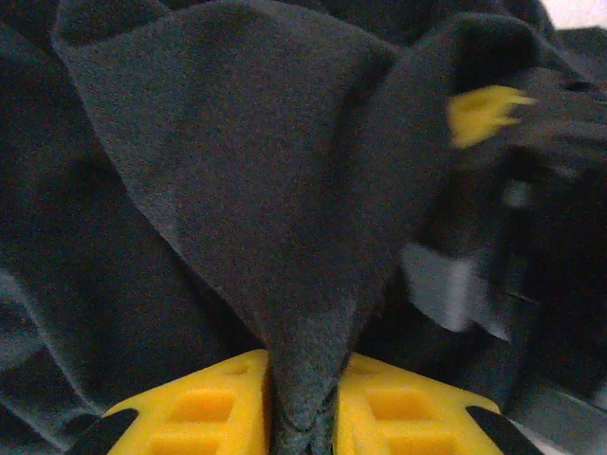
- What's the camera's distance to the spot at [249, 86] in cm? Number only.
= 8.2
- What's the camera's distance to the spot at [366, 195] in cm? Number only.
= 7.7
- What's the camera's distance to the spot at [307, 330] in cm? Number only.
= 7.2
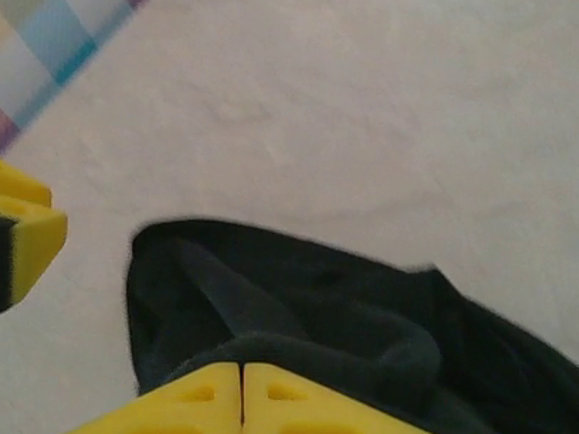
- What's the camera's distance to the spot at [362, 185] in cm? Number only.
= 50.7
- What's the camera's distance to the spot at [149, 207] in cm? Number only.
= 56.2
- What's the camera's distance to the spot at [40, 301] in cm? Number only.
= 53.3
